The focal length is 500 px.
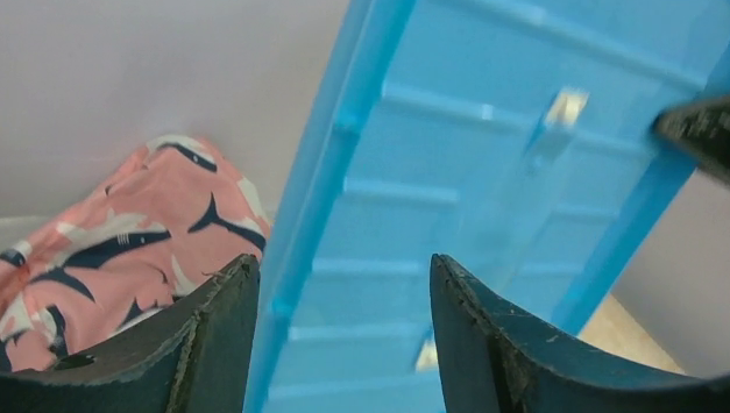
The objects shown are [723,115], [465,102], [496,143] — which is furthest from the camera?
[723,115]

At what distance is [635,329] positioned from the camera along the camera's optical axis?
2.604ft

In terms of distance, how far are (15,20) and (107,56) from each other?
0.077 meters

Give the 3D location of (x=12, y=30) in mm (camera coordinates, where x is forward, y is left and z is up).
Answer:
(403, 296, 147)

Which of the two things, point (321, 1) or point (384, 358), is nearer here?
point (384, 358)

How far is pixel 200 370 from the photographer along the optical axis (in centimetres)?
8.5

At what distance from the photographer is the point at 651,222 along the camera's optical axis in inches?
11.97

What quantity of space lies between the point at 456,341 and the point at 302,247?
0.336 feet

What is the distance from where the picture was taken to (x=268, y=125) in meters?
0.614

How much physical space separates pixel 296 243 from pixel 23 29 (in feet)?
1.219

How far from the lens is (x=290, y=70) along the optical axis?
57.2 cm

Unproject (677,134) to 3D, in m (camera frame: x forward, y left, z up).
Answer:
(0.271, -0.165, 0.038)

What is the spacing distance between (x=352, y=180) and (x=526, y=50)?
8.7 cm

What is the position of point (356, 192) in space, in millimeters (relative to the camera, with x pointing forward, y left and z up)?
(201, 4, 6)

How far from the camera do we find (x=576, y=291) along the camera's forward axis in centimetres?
32.9

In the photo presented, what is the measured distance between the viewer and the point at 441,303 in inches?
5.13

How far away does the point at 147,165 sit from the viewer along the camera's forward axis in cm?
48.8

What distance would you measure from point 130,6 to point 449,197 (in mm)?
369

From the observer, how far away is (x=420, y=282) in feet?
0.832

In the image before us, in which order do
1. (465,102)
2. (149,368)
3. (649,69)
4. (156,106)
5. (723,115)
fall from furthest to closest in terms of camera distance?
1. (156,106)
2. (723,115)
3. (649,69)
4. (465,102)
5. (149,368)

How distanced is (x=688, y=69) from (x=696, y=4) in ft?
0.117

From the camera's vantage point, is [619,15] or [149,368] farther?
[619,15]

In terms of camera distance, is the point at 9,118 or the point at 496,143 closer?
the point at 496,143
